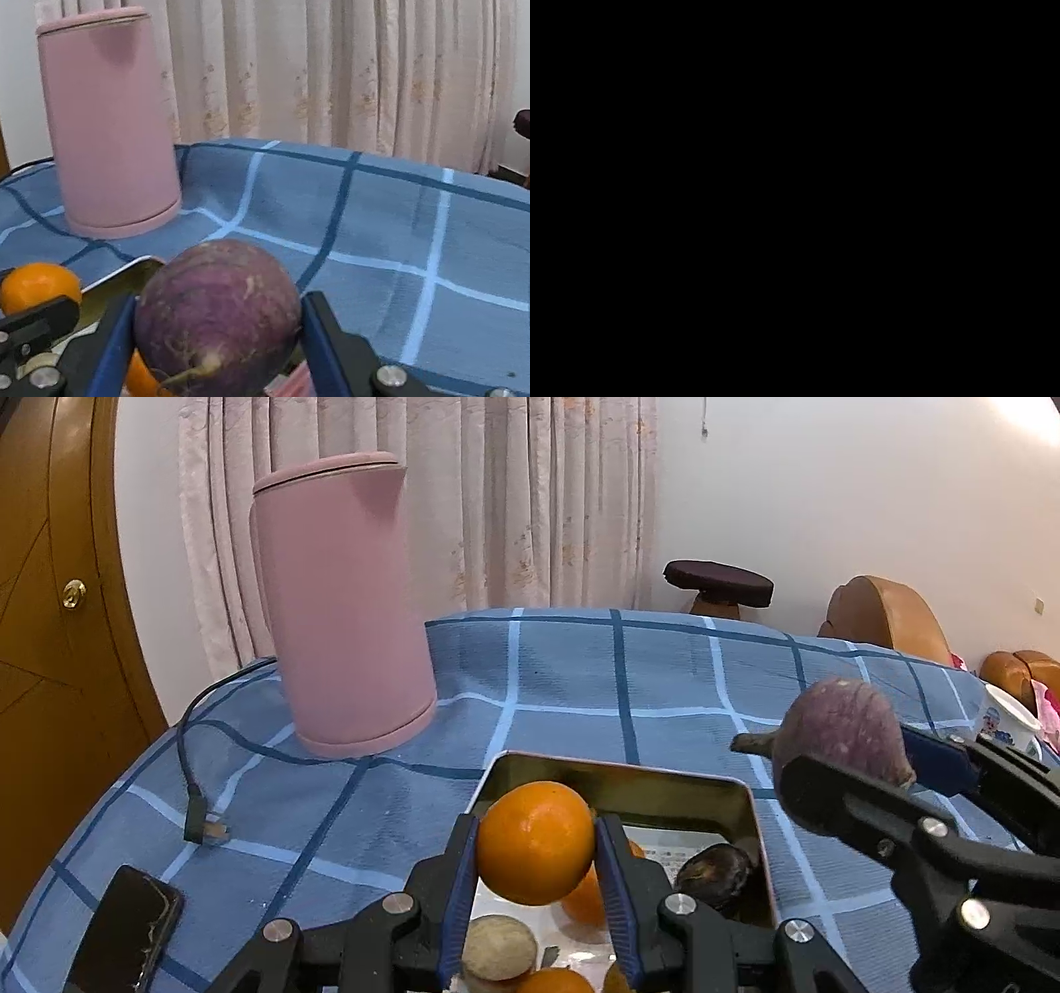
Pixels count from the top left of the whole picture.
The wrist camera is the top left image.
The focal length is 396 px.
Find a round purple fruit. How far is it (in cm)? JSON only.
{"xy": [218, 330], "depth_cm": 9.3}
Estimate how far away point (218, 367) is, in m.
0.090
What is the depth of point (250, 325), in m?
0.094
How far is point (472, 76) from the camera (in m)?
1.678
